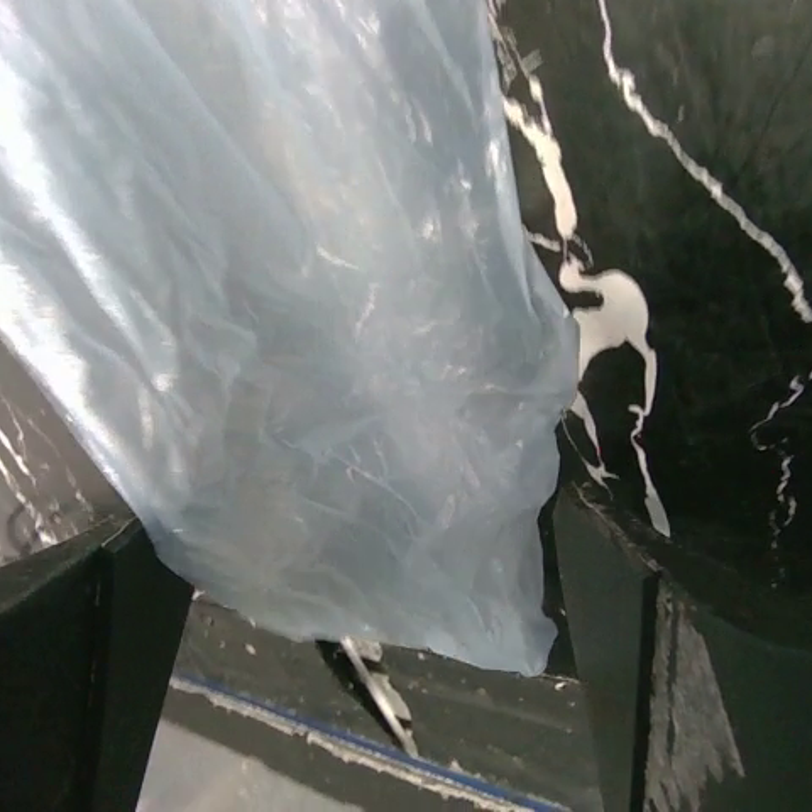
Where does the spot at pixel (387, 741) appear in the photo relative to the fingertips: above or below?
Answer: below
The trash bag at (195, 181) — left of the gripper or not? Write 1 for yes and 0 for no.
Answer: 1
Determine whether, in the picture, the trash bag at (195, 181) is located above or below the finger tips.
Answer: above
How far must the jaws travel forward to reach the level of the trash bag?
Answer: 2.6 centimeters
